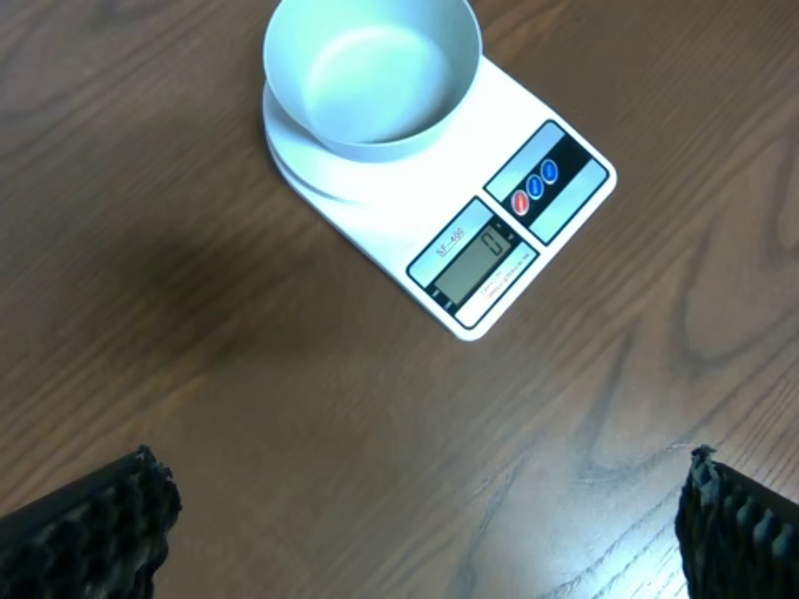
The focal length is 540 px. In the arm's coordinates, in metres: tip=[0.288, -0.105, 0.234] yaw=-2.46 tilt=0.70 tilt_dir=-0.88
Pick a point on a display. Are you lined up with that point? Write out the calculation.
Display: pixel (486, 250)
Going straight down, the gripper lands at: (433, 451)
Offset right in the image ≈ 0.033 m
Offset up in the image ≈ 0.122 m
Image right, in the arm's axes = (cos(yaw), sin(yaw)) = (cos(-2.46), sin(-2.46)) = (-0.777, -0.630)
Image up, in the arm's axes = (-sin(yaw), cos(yaw)) = (0.630, -0.777)
Move = offset right × image right + offset up × image up = 0.033 × (-0.777, -0.630) + 0.122 × (0.630, -0.777) = (0.051, -0.116) m
New position = tip + move = (0.288, -0.105) + (0.051, -0.116) = (0.339, -0.221) m
Distance to move = √(0.051² + (-0.116)²) = 0.127 m
Lined up (within 0.02 m)? 0.127 ≥ 0.02, so no
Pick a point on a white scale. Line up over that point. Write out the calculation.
White scale: pixel (465, 213)
Going straight down, the gripper lands at: (433, 451)
Offset right in the image ≈ 0.020 m
Offset up in the image ≈ 0.145 m
Image right, in the arm's axes = (cos(yaw), sin(yaw)) = (cos(-2.46), sin(-2.46)) = (-0.777, -0.630)
Image up, in the arm's axes = (-sin(yaw), cos(yaw)) = (0.630, -0.777)
Move = offset right × image right + offset up × image up = 0.020 × (-0.777, -0.630) + 0.145 × (0.630, -0.777) = (0.076, -0.125) m
New position = tip + move = (0.288, -0.105) + (0.076, -0.125) = (0.364, -0.230) m
Distance to move = √(0.076² + (-0.125)²) = 0.146 m
Lined up before moving (within 0.02 m)? 0.146 ≥ 0.02, so no
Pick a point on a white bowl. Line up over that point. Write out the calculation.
White bowl: pixel (372, 60)
Going straight down, the gripper lands at: (433, 451)
Offset right in the image ≈ -0.039 m
Offset up in the image ≈ 0.240 m
Image right, in the arm's axes = (cos(yaw), sin(yaw)) = (cos(-2.46), sin(-2.46)) = (-0.777, -0.630)
Image up, in the arm's axes = (-sin(yaw), cos(yaw)) = (0.630, -0.777)
Move = offset right × image right + offset up × image up = -0.039 × (-0.777, -0.630) + 0.240 × (0.630, -0.777) = (0.182, -0.162) m
New position = tip + move = (0.288, -0.105) + (0.182, -0.162) = (0.470, -0.267) m
Distance to move = √(0.182² + (-0.162)²) = 0.244 m
Lined up before moving (within 0.02 m)? 0.244 ≥ 0.02, so no
